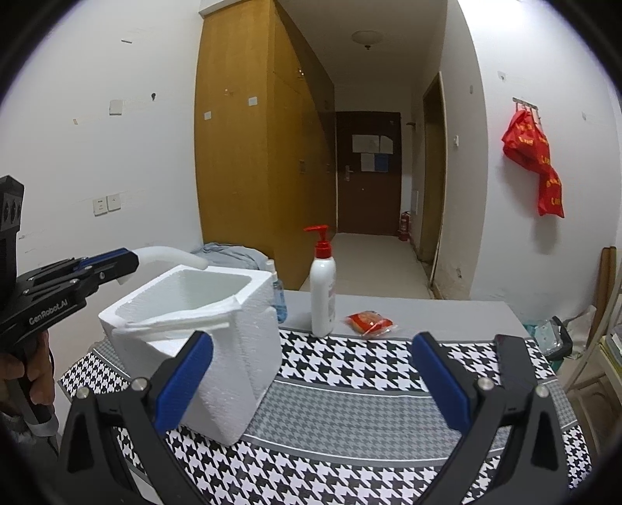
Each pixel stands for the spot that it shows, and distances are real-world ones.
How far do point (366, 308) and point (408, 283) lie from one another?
6.270 feet

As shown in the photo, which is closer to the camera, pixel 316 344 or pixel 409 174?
pixel 316 344

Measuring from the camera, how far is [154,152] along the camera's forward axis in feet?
3.549

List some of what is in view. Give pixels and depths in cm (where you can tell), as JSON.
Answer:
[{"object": "grey table", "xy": [428, 311], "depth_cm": 47.8}, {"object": "houndstooth cloth", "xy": [350, 389], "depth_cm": 31.1}, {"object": "small blue bottle", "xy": [278, 299]}, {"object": "red snack packet", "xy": [369, 321], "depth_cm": 42.9}]

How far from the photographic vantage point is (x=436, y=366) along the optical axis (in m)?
0.083

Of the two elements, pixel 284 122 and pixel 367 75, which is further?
pixel 367 75

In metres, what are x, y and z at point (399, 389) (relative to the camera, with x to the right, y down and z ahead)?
(0.130, 0.184, 0.299)

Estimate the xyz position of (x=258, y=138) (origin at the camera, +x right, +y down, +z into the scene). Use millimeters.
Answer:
(-325, -776, 1295)

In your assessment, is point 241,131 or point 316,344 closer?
point 316,344

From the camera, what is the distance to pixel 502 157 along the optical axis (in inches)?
34.28

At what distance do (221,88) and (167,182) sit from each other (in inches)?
29.28

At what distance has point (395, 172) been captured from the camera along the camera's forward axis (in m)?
3.409

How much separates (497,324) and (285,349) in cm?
46.0

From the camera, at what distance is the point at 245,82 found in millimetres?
1159

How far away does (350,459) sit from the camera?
0.204 metres

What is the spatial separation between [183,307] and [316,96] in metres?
2.696

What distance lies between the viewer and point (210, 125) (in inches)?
52.19

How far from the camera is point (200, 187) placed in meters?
1.523
